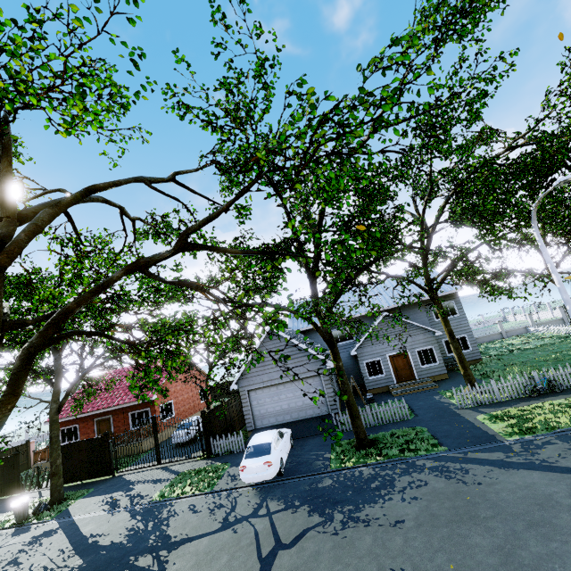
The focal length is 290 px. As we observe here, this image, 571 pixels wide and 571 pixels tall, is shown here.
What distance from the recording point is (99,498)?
48.6 feet

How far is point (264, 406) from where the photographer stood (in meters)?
18.6

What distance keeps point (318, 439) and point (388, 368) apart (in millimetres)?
9272

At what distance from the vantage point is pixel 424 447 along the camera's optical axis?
11641mm

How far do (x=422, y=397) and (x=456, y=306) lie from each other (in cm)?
1036

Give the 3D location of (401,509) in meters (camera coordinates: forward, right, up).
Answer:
(8.28, 3.35, -6.51)

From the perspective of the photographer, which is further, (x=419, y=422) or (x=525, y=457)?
(x=419, y=422)

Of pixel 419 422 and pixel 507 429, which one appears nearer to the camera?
pixel 507 429

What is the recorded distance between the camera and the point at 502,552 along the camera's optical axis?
6117mm

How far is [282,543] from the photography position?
26.5 feet

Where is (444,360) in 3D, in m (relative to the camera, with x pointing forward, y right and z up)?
(24.12, 13.46, -6.37)

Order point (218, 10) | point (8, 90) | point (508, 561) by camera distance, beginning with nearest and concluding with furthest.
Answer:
point (8, 90) → point (508, 561) → point (218, 10)

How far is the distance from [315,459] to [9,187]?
14440mm

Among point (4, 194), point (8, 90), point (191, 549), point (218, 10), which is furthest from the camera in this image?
point (191, 549)

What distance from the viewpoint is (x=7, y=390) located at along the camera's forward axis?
5.07m

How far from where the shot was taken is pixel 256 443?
513 inches

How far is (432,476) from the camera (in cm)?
957

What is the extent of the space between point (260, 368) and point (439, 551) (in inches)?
530

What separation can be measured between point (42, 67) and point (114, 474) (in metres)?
21.3

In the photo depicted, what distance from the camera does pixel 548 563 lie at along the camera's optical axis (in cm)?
564

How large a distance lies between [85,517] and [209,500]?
653 cm

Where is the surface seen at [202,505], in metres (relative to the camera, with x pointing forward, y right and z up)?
(11.48, -3.32, -8.85)

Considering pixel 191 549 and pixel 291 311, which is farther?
pixel 291 311
